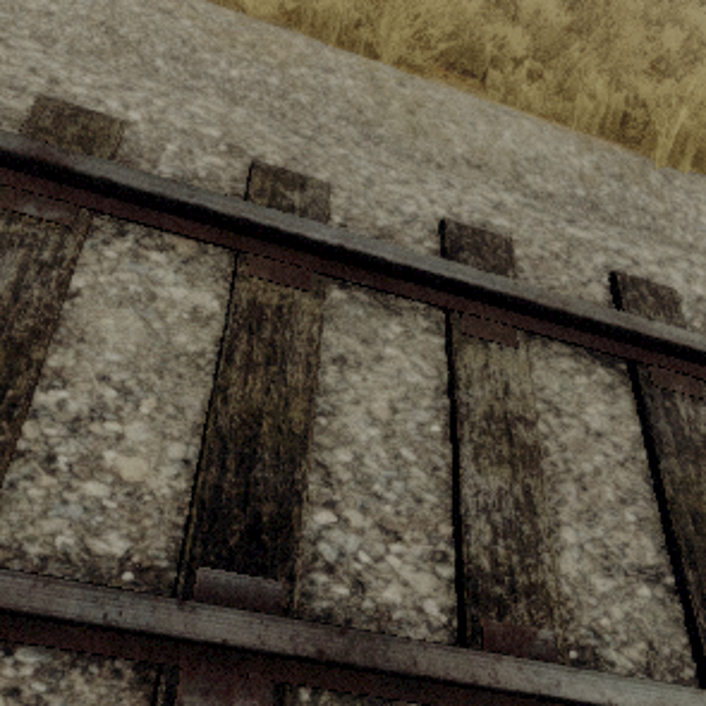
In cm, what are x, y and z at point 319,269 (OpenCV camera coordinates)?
(-15, -38, 328)

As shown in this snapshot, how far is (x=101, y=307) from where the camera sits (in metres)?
2.88

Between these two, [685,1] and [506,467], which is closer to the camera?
[506,467]

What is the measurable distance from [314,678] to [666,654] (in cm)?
143

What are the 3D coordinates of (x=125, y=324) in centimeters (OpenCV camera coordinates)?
(-86, -12, 289)

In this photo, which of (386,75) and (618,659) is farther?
(386,75)

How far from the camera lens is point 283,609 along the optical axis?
258 cm

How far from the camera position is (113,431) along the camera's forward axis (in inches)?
105

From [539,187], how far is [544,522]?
219 cm

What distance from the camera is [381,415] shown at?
3139 millimetres

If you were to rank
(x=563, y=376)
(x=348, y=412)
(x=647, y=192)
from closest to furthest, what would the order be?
1. (x=348, y=412)
2. (x=563, y=376)
3. (x=647, y=192)

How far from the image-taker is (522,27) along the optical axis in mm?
6126

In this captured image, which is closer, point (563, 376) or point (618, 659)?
point (618, 659)

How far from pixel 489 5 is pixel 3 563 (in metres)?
5.64

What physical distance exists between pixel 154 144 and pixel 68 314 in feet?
3.23

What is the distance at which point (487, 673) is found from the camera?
2553 mm

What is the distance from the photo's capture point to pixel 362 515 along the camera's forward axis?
2898 mm

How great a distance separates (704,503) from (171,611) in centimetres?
235

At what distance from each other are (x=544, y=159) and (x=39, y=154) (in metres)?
3.09

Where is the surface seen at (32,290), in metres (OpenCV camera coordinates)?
(-1.17, -0.24, 2.74)

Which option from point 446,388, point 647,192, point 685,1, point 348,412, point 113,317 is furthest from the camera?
point 685,1

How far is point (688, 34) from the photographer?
7171 mm

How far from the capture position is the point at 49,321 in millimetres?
2710
